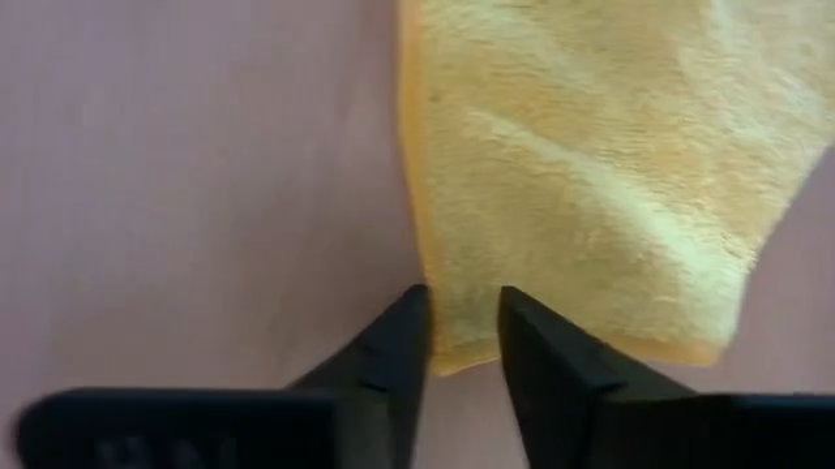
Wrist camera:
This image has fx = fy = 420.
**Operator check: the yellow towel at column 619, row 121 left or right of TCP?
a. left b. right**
b. right

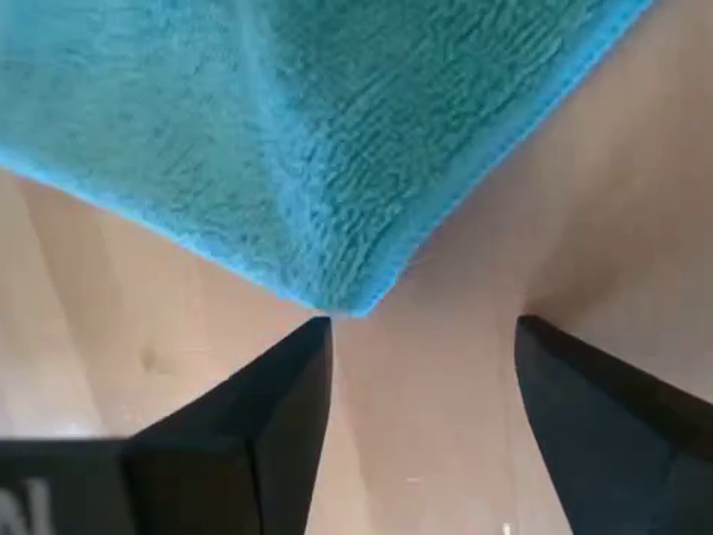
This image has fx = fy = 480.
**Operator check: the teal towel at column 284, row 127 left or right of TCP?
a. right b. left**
b. left

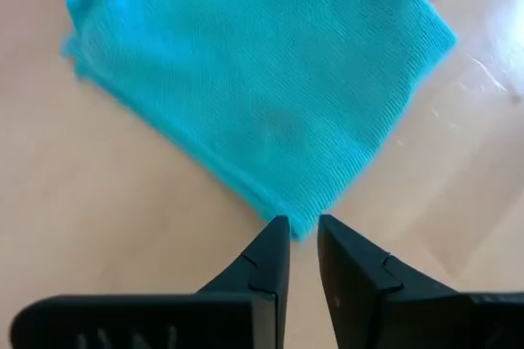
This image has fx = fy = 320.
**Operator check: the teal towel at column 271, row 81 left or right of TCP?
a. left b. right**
a. left

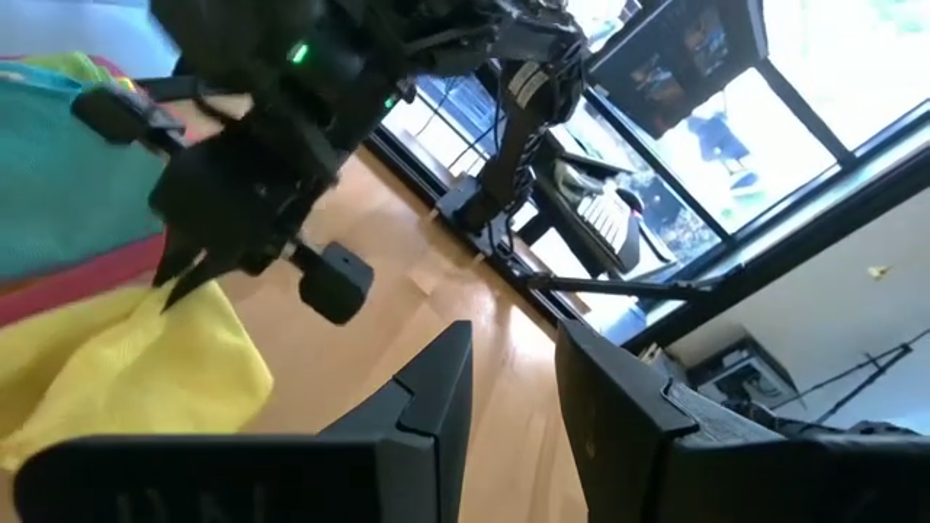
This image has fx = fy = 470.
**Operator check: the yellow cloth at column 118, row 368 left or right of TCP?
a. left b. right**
a. left

